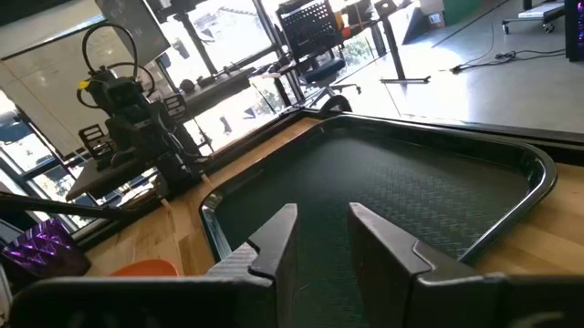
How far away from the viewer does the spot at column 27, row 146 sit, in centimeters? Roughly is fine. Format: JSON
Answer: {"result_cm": 265}
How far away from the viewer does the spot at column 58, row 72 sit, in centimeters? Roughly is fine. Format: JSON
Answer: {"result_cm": 232}
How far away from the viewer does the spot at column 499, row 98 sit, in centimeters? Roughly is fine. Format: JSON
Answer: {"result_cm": 217}
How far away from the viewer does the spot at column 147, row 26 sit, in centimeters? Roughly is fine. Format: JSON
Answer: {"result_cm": 104}
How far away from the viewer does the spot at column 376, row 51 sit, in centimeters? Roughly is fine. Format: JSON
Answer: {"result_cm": 384}
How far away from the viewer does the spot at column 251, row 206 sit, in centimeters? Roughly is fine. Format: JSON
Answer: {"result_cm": 52}
